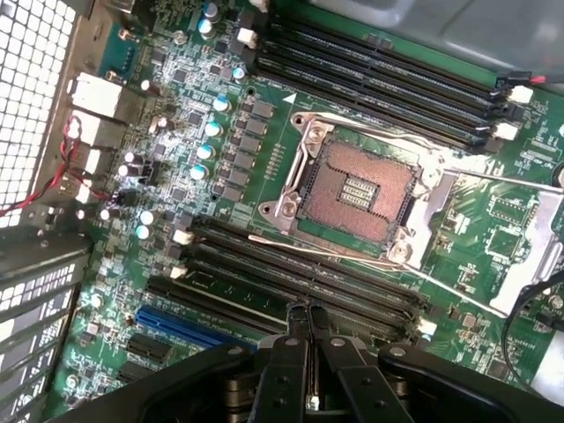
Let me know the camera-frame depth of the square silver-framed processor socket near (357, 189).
around 0.205 m

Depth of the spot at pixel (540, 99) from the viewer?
around 0.194 m

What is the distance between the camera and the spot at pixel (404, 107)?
around 0.196 m

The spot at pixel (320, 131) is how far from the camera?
around 0.196 m

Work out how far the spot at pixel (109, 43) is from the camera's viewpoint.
around 0.193 m

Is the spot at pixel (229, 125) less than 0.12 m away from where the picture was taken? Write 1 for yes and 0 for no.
0

